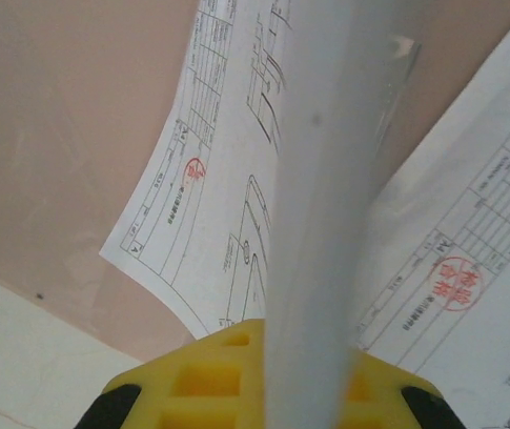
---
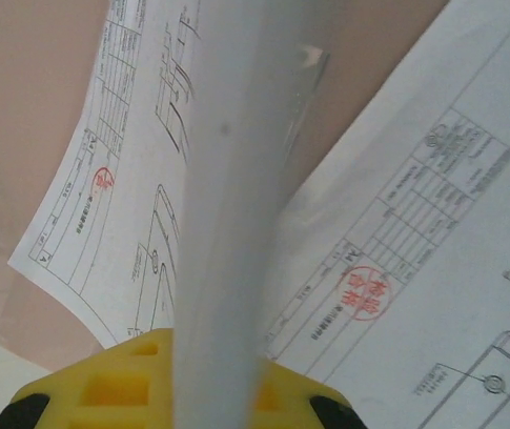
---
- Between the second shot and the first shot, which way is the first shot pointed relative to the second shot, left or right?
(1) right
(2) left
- 2
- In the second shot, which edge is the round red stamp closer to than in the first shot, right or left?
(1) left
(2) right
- 1
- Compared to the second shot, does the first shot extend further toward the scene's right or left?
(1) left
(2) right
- 1
